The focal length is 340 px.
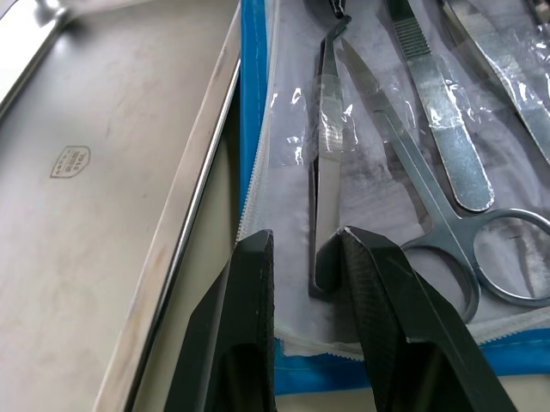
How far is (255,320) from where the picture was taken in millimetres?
62

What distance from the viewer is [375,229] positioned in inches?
4.14

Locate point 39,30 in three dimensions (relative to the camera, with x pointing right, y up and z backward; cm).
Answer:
(-16.6, 12.6, -23.7)

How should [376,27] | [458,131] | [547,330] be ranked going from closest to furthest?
[547,330]
[458,131]
[376,27]

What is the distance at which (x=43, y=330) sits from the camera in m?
0.133

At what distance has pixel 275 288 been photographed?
0.326ft

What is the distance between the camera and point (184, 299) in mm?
113

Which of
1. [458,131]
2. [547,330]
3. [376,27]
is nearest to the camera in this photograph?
[547,330]

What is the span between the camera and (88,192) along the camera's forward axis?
0.161 metres

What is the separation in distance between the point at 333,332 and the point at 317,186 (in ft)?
0.152

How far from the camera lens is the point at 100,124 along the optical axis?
184 mm

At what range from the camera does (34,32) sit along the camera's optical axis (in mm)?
236

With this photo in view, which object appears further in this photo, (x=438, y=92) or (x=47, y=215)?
(x=47, y=215)

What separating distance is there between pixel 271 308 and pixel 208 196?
6.0cm

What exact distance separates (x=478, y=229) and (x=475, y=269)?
0.040 ft

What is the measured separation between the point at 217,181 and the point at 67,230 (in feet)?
0.268

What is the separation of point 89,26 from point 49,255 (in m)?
0.178

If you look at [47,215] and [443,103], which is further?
[47,215]

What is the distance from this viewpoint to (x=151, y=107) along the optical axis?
0.176 metres

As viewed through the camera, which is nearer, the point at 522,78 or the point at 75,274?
the point at 522,78

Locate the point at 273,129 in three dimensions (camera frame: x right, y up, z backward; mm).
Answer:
(0, 28, -123)

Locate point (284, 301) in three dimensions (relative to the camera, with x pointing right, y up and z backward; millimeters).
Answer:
(3, -27, -98)

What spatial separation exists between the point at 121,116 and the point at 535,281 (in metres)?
0.191
